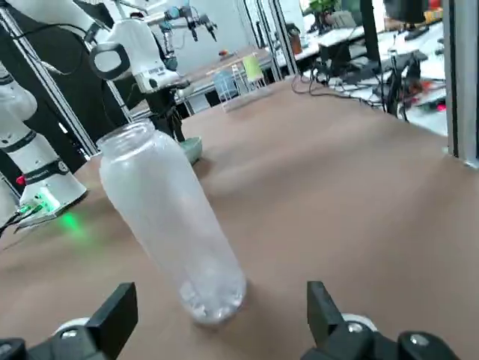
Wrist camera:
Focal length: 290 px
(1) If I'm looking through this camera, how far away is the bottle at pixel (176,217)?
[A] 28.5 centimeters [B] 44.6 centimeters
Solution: A
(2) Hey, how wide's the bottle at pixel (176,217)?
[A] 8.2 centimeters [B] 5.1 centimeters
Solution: A
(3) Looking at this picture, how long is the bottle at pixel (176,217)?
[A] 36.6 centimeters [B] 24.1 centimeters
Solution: B
